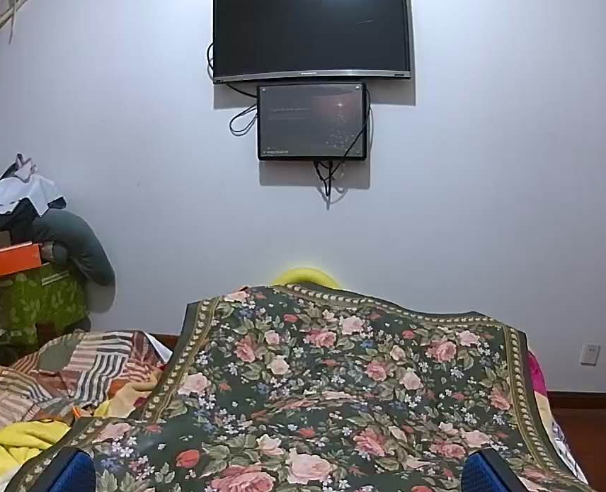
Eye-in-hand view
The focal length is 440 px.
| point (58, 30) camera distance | 5.6 feet |
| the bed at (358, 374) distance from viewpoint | 2.6 feet |
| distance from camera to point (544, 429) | 2.3 feet |
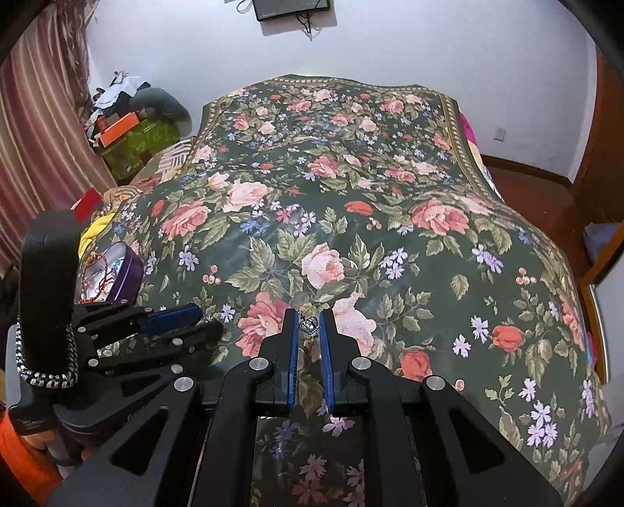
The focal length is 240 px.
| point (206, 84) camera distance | 3.9 feet |
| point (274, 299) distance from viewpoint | 0.6 feet |
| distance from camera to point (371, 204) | 0.7 feet |
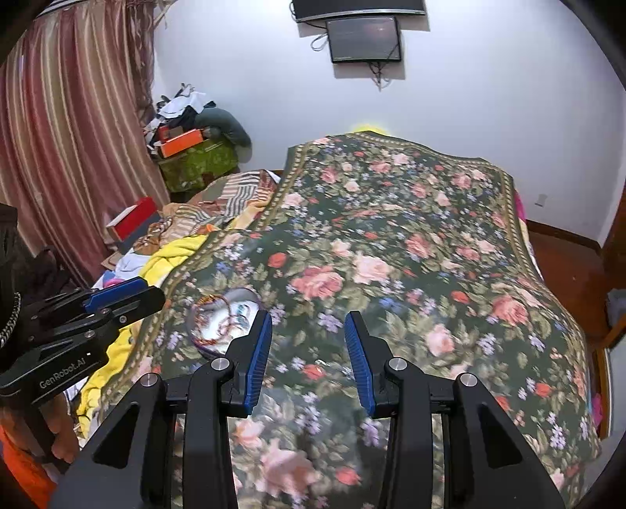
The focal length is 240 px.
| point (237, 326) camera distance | 0.9 feet |
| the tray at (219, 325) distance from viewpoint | 0.9 feet |
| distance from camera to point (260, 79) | 4.1 feet |
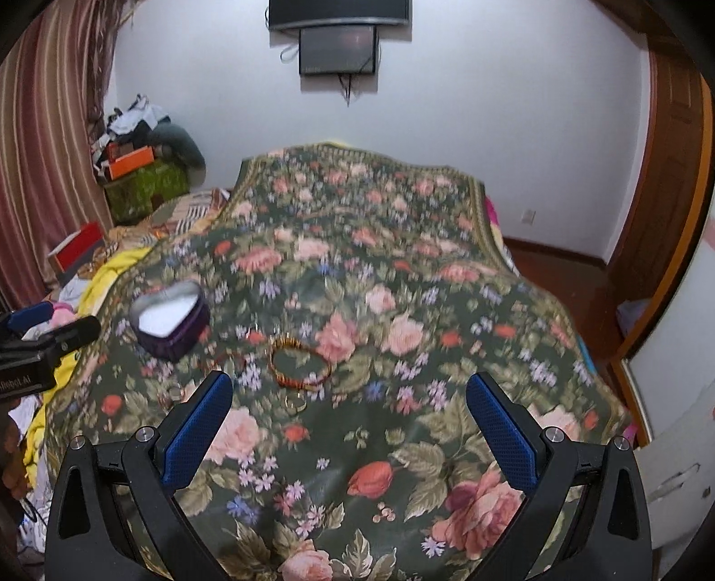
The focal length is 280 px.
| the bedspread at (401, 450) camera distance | 0.5 feet |
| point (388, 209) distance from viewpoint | 2.3 feet |
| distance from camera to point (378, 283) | 1.1 feet |
